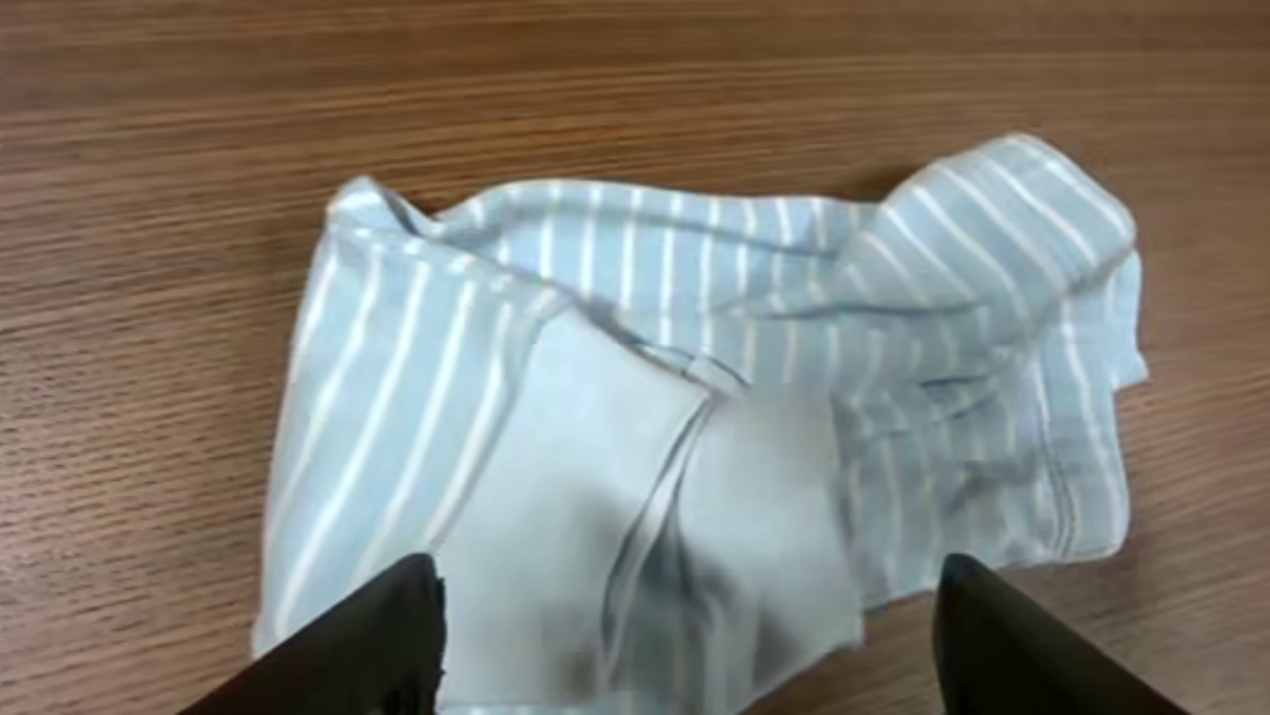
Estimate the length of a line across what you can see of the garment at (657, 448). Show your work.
Physical span ≈ 20.1 cm
Edge pixels: (273, 474), (1113, 418)
Span in pixels = √((1113 − 273)² + (474 − 418)²) = 842 px
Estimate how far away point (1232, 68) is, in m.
0.28
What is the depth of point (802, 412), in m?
0.17
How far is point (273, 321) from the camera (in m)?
0.17
